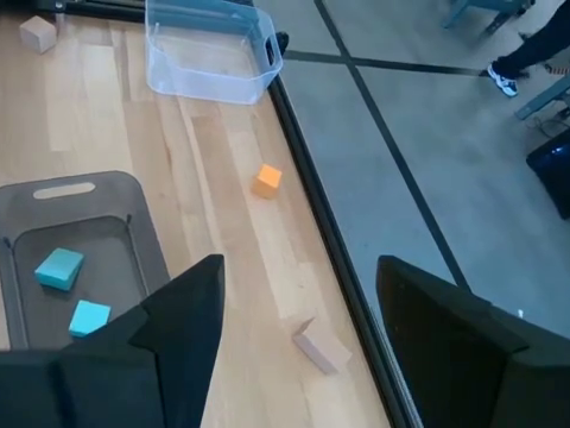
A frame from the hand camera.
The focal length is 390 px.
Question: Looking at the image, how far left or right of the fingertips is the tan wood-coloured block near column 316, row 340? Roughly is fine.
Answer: right by 6 centimetres

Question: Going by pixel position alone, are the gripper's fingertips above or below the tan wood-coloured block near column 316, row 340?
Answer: above

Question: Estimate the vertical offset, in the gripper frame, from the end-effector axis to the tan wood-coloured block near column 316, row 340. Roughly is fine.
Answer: down by 24 centimetres

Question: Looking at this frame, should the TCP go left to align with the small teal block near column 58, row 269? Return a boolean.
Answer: true

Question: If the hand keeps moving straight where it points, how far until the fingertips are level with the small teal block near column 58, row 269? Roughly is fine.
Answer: about 24 centimetres

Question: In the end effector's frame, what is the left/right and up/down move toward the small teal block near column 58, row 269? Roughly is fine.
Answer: left by 21 centimetres; down by 13 centimetres

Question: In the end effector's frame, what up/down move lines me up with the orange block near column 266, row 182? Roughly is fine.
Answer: down by 9 centimetres

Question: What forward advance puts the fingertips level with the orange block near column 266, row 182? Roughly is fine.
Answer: about 42 centimetres

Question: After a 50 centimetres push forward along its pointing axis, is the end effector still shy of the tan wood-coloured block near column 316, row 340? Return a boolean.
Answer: false

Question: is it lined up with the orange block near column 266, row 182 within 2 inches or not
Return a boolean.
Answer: false

